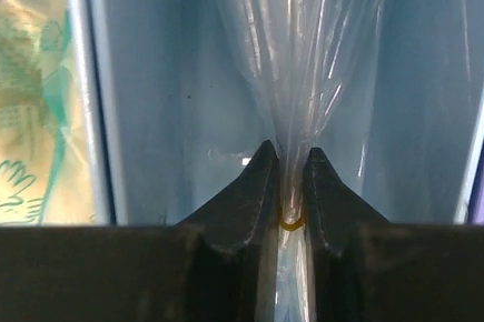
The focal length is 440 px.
Lateral offset, tool tip to the plastic packet at (15, 167)?
=> left: 70 mm
how far away is the plastic packet at (15, 167) from the camera in this shot
=> 110 mm
